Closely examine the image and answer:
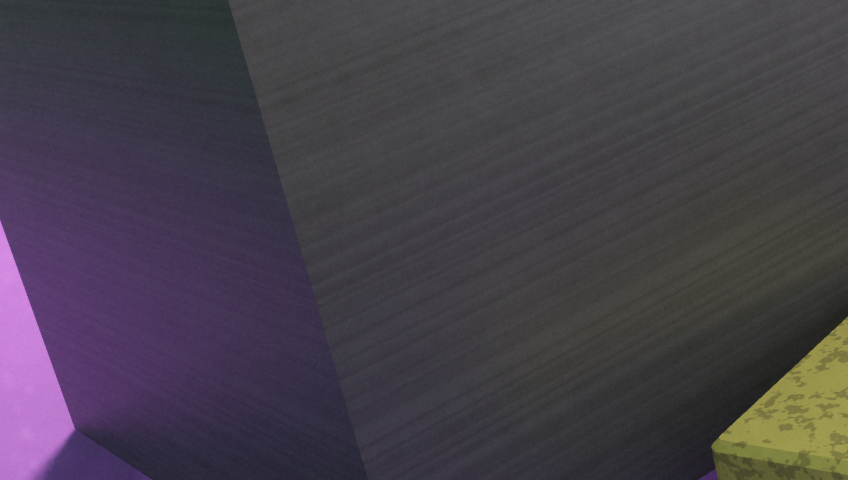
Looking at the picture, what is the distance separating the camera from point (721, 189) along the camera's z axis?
1.196 feet

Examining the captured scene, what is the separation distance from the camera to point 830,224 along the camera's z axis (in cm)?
38.7

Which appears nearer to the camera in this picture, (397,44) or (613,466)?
(397,44)

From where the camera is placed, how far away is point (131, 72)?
340 mm

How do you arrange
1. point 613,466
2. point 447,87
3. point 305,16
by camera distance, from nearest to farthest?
point 305,16 → point 447,87 → point 613,466

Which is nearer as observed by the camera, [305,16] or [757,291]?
[305,16]

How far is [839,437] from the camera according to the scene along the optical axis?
323 millimetres

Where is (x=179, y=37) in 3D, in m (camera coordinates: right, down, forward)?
(-0.049, -0.041, 0.311)

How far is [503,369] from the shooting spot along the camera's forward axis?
336 mm

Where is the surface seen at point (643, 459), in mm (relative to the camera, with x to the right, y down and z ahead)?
(51, 51, 363)

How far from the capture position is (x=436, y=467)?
0.33 meters

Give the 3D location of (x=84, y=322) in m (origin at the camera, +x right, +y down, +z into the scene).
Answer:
(-0.097, 0.024, 0.443)

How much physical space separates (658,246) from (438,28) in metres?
0.08

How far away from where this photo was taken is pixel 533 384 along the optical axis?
1.119 feet

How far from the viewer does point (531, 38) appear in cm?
32.7

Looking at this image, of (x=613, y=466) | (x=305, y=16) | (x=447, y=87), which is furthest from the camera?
(x=613, y=466)

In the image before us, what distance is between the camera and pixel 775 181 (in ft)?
1.23

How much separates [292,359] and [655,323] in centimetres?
8.7

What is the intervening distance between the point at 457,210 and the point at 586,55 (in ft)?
0.15

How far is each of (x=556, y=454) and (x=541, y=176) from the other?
0.06 meters

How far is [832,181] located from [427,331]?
0.404ft

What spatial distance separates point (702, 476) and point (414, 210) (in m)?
0.11
